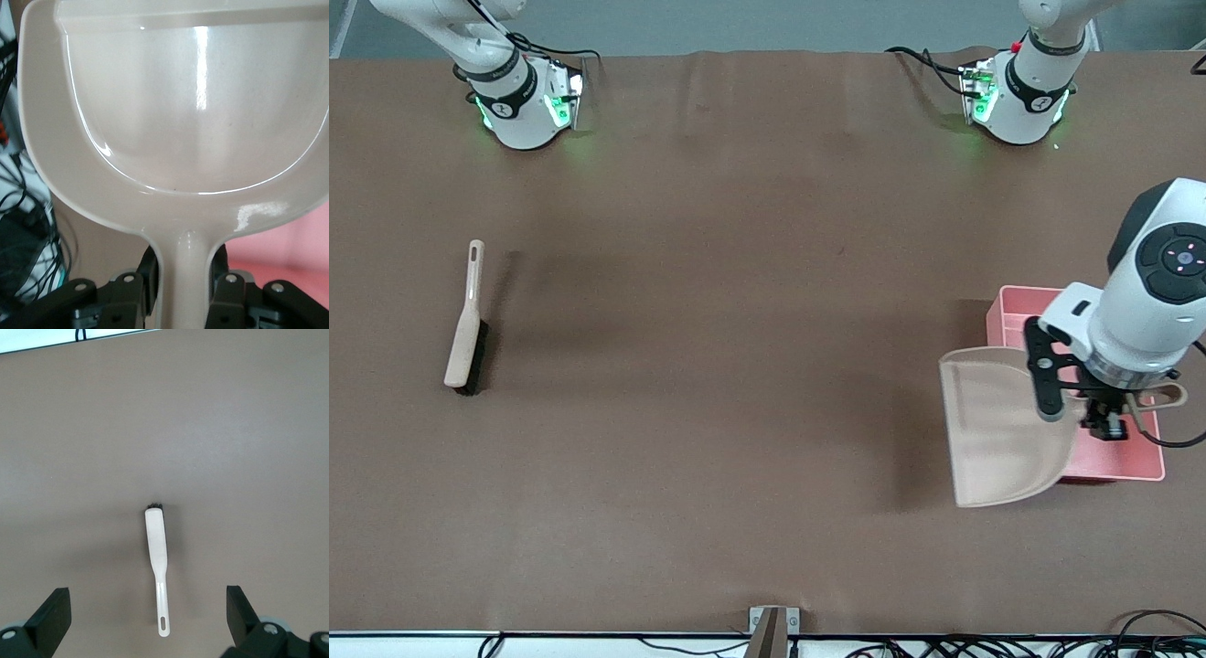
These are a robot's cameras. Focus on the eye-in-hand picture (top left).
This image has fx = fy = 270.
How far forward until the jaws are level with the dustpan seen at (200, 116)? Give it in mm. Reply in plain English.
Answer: Along the gripper's pointing direction, the dustpan seen at (200, 116) lies ahead of the fingertips by 34 millimetres.
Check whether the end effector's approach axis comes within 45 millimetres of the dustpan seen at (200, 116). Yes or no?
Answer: no
